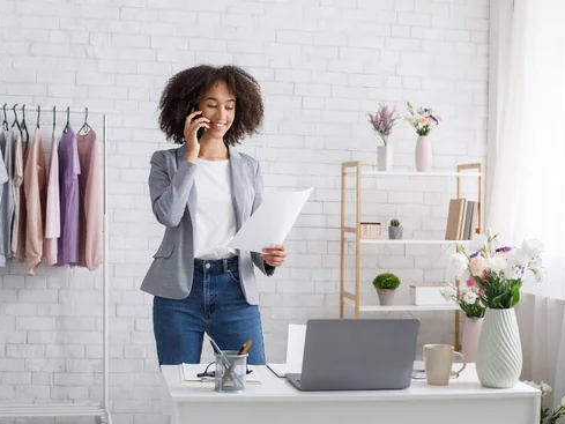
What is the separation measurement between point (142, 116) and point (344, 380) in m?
2.81

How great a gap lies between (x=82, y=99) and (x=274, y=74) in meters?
1.10

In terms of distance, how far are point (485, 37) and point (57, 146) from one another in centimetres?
263

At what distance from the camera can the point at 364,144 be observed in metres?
5.00

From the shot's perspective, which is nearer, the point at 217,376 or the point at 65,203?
the point at 217,376

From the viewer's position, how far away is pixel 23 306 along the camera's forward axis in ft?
15.2

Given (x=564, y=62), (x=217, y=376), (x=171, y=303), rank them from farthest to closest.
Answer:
1. (x=564, y=62)
2. (x=171, y=303)
3. (x=217, y=376)

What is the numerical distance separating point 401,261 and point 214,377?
284cm

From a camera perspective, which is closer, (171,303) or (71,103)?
(171,303)

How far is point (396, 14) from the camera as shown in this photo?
505 cm

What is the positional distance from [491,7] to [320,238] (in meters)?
1.74

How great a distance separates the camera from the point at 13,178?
170 inches

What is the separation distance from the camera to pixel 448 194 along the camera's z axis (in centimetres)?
515

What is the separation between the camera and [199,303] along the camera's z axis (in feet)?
9.67

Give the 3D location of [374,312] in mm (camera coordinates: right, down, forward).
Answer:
(552, 600, 5056)

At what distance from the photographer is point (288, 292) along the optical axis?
493 centimetres

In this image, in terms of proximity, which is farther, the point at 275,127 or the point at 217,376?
the point at 275,127

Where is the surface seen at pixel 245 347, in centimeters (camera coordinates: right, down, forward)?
(-10, 37, 233)

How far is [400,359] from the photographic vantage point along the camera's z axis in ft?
7.55

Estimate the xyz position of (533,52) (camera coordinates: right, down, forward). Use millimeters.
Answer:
(1365, -868, 4624)

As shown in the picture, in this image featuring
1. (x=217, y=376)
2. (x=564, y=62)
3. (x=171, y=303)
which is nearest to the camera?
(x=217, y=376)

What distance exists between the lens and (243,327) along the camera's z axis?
2.98 m

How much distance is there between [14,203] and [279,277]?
5.06 ft
